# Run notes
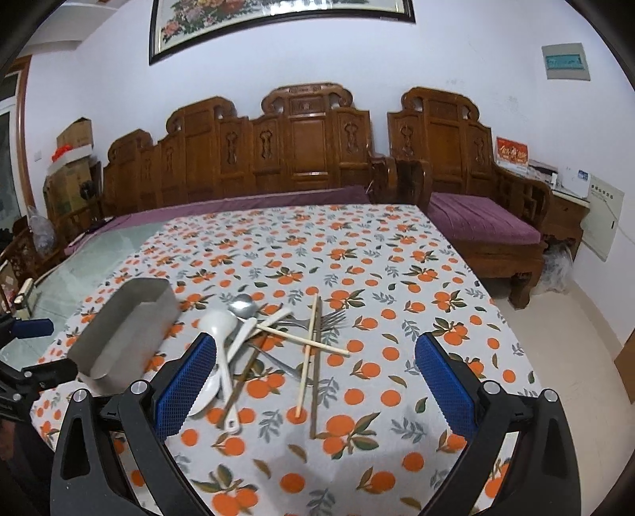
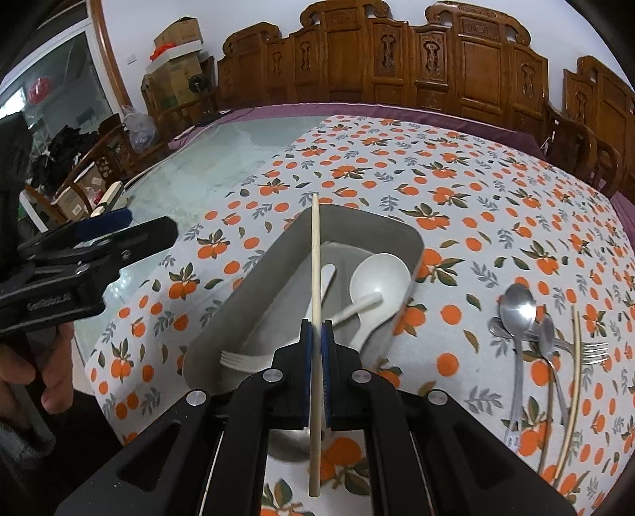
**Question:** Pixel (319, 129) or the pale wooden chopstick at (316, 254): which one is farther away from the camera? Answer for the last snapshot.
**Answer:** pixel (319, 129)

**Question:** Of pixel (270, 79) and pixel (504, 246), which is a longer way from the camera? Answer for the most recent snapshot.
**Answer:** pixel (270, 79)

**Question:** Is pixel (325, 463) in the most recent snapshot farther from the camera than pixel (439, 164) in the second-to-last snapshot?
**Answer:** No.

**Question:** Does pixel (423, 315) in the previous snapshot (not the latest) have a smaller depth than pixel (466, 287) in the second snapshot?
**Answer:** No.

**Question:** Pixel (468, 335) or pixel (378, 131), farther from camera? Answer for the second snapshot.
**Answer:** pixel (378, 131)

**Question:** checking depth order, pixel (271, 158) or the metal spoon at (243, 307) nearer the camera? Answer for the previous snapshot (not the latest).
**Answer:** metal spoon at (243, 307)

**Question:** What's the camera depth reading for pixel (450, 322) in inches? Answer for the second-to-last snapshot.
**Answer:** 11.9

